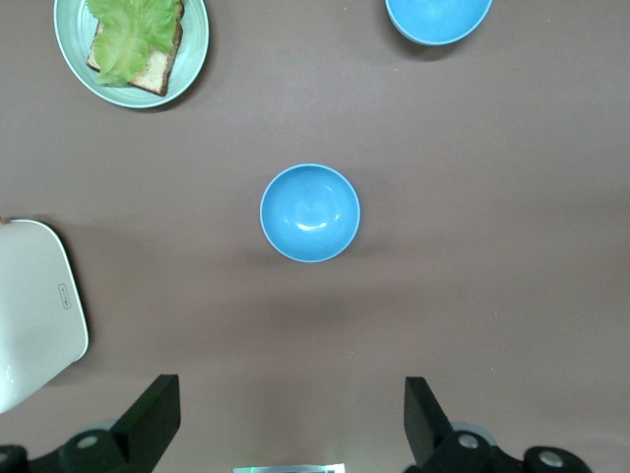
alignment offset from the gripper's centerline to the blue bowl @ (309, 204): 0.3 cm to the left, 8.0 cm up
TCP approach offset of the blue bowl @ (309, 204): 38.9 cm
